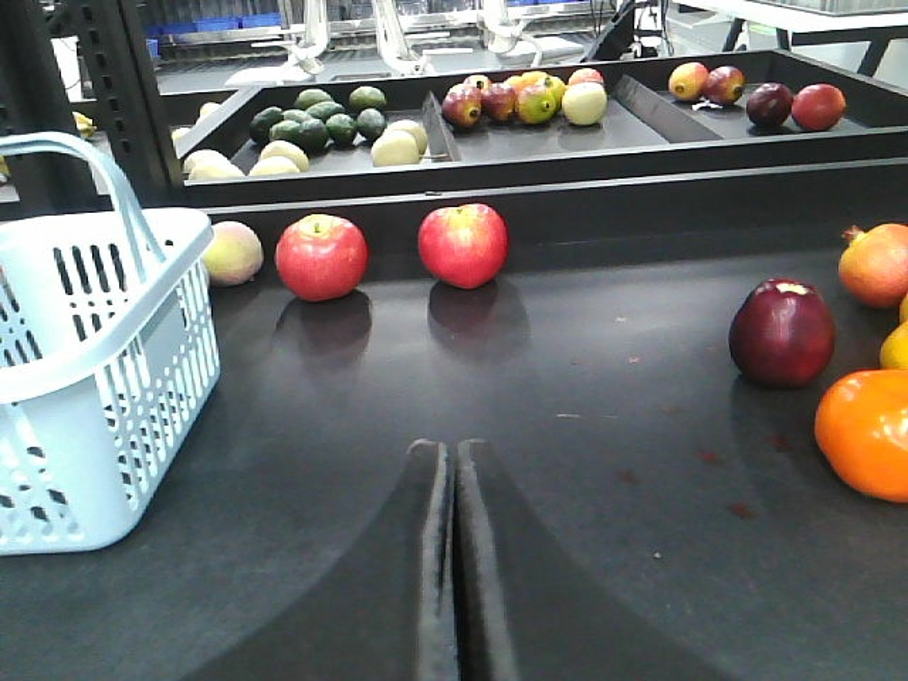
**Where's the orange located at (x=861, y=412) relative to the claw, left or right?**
Right

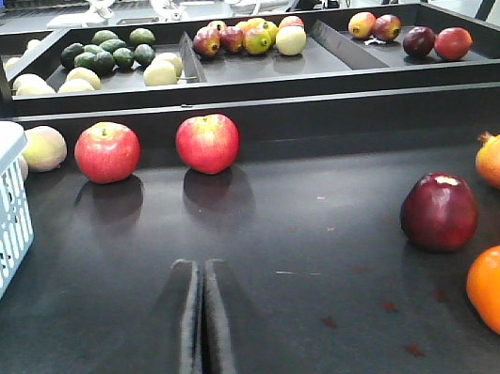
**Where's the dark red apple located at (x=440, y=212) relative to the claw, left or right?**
Right

